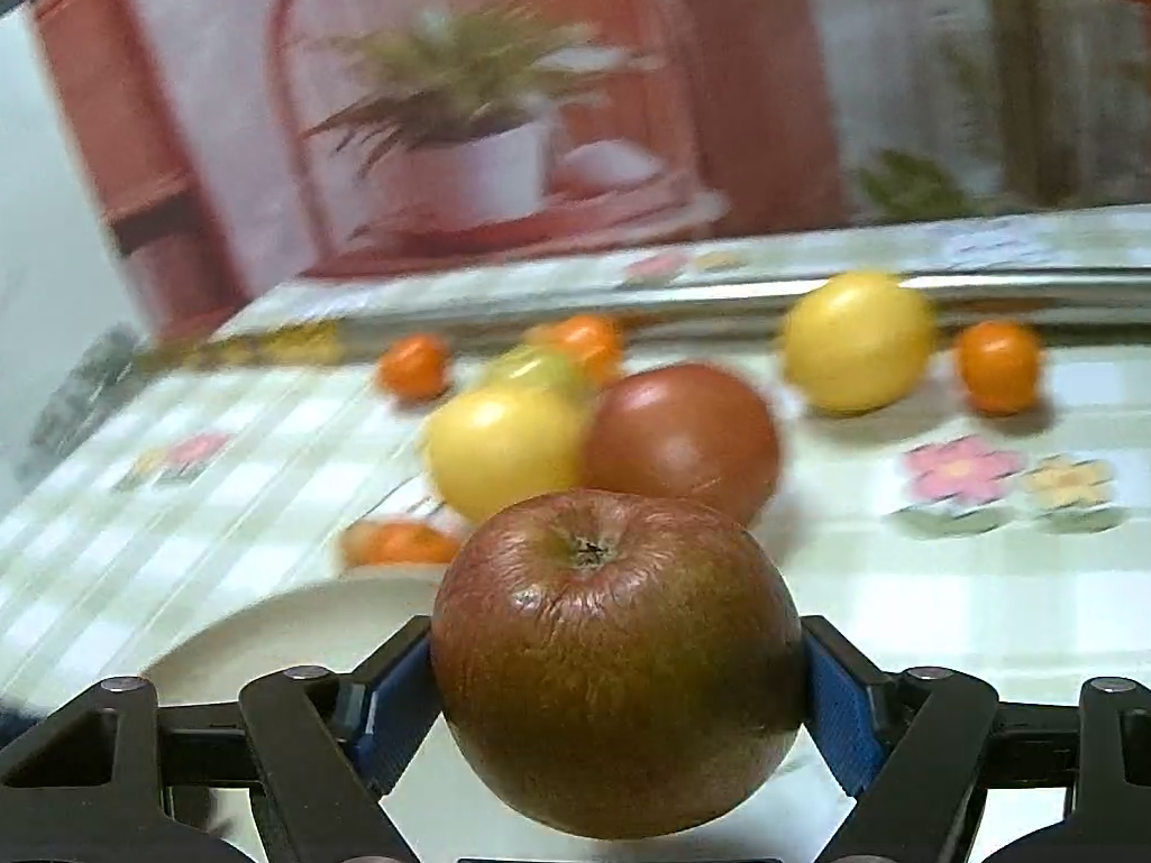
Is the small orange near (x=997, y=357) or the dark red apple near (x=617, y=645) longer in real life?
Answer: The dark red apple.
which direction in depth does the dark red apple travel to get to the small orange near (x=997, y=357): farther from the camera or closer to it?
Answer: Farther.
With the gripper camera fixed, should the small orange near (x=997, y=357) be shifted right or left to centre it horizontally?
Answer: Left.
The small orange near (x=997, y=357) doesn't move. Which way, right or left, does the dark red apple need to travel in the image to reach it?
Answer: Right.
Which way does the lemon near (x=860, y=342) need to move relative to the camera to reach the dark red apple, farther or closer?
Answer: Closer.
